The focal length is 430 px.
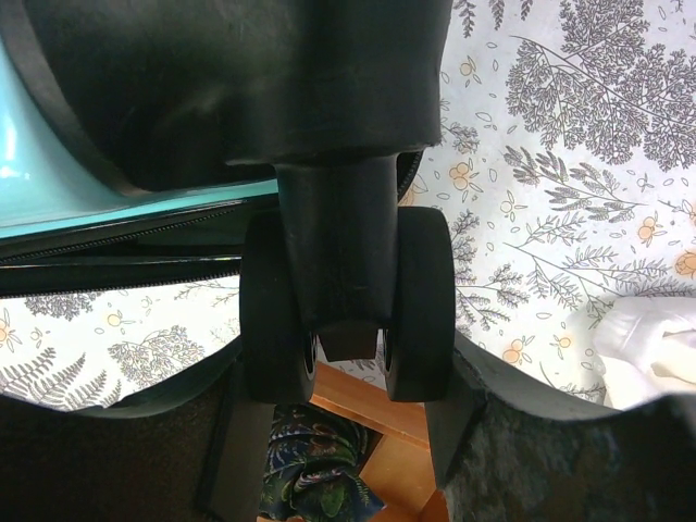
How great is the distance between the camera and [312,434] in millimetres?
269

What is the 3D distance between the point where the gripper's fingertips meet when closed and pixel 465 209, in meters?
0.17

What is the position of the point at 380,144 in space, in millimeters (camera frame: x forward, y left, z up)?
(73, -5, 21)

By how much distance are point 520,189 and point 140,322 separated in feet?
0.92

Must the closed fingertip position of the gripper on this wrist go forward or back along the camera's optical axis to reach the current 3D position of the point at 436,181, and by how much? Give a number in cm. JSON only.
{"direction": "forward", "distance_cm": 13.9}

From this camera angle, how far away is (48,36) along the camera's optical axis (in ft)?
0.20

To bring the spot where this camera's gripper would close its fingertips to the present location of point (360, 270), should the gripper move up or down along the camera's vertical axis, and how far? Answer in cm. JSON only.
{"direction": "up", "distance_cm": 1.8}

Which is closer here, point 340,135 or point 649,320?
point 340,135

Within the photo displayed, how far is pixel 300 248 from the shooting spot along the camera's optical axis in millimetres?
91

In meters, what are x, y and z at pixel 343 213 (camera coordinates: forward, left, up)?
(0.085, 0.002, 0.010)

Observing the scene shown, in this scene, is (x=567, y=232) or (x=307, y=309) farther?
(x=567, y=232)

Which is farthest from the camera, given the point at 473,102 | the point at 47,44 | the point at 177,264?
the point at 473,102

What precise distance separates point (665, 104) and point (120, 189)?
34.0 centimetres

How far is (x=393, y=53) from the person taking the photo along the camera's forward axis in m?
0.07

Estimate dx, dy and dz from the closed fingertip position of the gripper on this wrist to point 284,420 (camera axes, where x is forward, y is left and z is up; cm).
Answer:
(12.4, 4.3, -8.1)

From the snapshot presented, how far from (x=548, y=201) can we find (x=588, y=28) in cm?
11.1

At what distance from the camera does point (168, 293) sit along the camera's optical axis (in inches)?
11.67

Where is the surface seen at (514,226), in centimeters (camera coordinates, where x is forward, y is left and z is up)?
(29.9, -11.5, 2.8)

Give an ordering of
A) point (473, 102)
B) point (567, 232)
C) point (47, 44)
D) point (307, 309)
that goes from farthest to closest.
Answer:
point (567, 232) → point (473, 102) → point (307, 309) → point (47, 44)

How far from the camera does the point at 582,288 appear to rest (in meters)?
0.31

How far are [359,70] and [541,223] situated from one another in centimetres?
26.6

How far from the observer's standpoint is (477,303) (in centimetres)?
31.1

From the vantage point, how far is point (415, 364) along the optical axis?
10.0cm

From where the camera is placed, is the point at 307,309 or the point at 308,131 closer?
the point at 308,131

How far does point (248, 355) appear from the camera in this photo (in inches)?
3.87

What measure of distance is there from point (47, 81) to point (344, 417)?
254 mm

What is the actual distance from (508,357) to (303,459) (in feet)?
0.55
